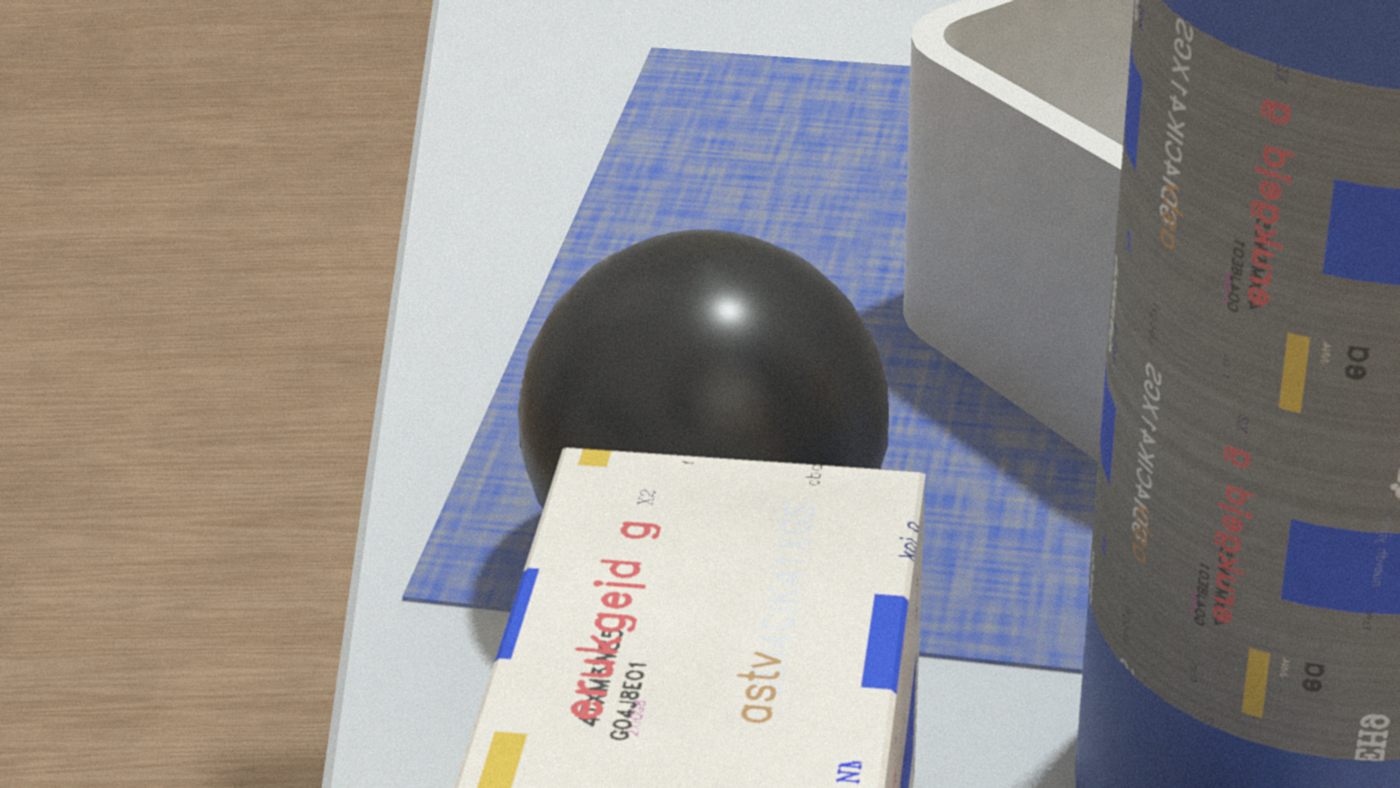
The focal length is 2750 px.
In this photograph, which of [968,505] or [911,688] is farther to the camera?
[968,505]

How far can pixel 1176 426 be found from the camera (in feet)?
1.285

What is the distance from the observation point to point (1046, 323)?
537 millimetres

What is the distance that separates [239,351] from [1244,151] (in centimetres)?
147.3

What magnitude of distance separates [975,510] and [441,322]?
0.424 ft

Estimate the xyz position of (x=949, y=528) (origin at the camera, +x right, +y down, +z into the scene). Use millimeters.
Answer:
(47, 25, 520)

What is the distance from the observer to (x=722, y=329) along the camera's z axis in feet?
1.522

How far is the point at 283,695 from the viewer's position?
1498 millimetres

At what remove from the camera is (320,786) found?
1.436 m

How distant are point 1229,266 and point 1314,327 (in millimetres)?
14

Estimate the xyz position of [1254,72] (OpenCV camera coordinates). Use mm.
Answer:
(71, -41, 354)

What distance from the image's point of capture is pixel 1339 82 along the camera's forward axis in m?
0.347

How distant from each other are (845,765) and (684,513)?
6.2 cm

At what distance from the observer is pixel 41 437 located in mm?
1708

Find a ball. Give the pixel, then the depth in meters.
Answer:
[704, 361], 0.462 meters

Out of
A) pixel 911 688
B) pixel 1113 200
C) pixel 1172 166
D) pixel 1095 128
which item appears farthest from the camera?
pixel 1095 128

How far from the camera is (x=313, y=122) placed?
6.711 ft
